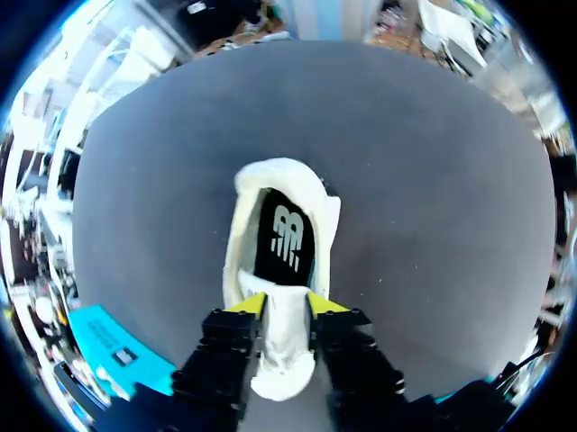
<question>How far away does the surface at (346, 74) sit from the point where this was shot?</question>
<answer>Estimated at 20.8 cm.</answer>
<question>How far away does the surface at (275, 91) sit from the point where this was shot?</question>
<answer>Estimated at 22.7 cm.</answer>
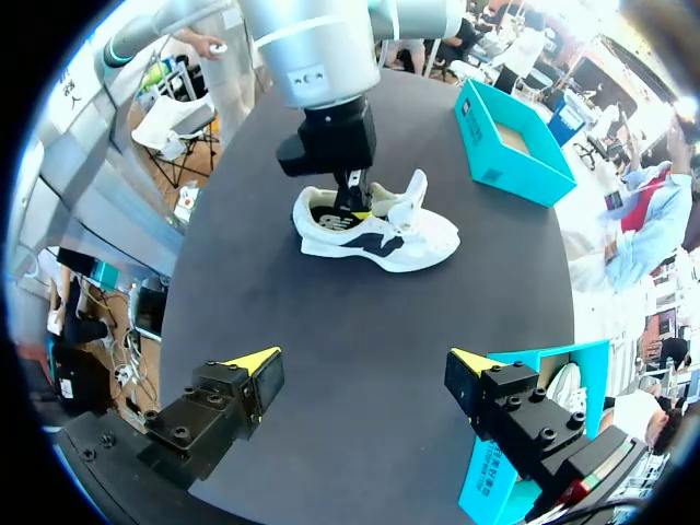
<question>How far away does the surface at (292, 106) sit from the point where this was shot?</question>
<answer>Estimated at 15.2 cm.</answer>
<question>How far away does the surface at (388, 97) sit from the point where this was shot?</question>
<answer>Estimated at 58.7 cm.</answer>
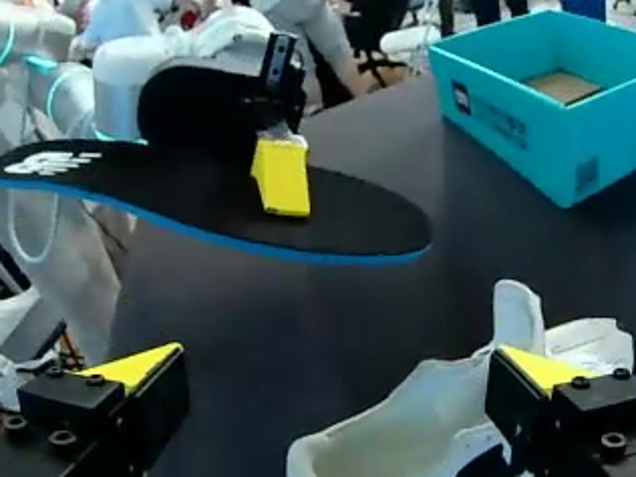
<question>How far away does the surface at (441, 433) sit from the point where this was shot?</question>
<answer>Estimated at 26.0 cm.</answer>
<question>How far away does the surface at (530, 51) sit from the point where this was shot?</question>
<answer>Estimated at 69.7 cm.</answer>
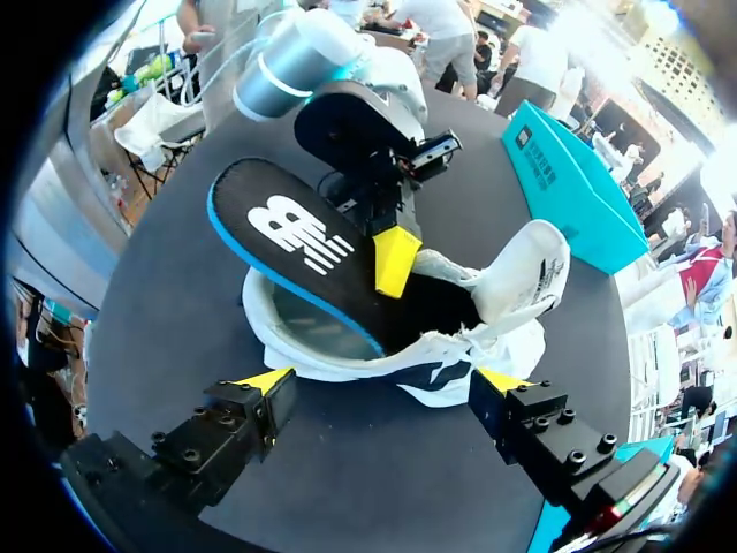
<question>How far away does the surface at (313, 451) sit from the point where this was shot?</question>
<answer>Estimated at 17.3 cm.</answer>
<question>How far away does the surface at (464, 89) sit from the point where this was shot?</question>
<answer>Estimated at 163.7 cm.</answer>
